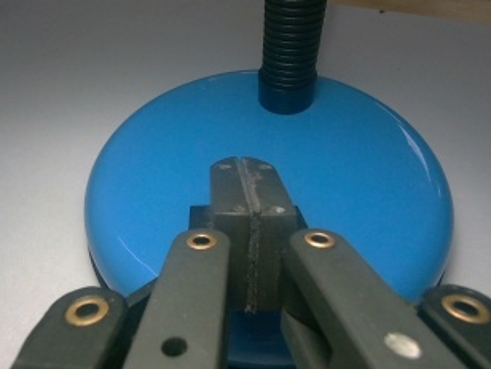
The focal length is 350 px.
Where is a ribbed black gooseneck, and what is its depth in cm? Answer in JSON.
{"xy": [294, 16], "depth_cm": 12.3}
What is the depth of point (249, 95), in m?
0.16
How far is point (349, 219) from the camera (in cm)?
11.4
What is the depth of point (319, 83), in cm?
16.1
